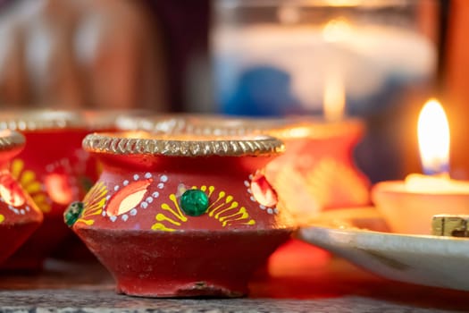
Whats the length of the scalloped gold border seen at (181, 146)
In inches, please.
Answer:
Around 2.3 inches, longest side.
